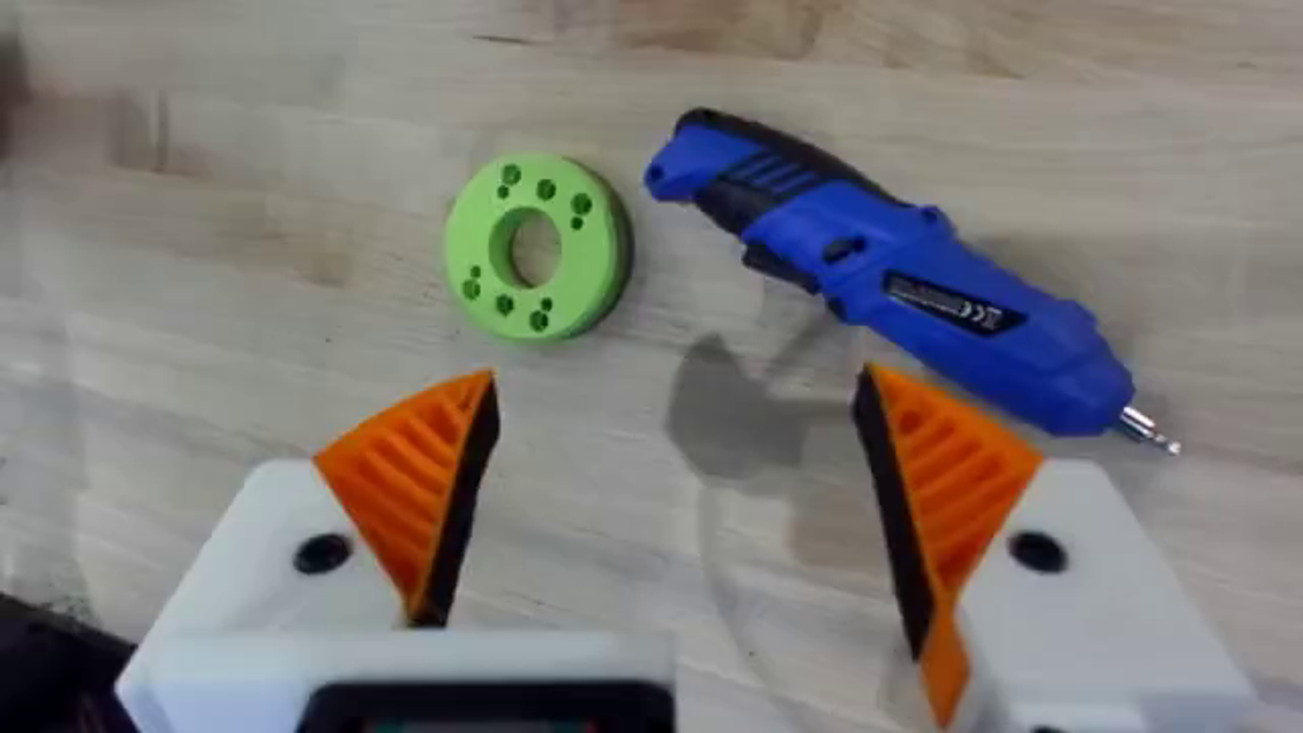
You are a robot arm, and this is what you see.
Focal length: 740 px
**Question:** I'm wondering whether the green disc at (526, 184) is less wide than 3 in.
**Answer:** No.

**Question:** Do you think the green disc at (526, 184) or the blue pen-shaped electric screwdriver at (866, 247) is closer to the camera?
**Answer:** The blue pen-shaped electric screwdriver.

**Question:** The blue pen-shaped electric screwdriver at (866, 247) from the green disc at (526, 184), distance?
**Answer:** 158 mm.

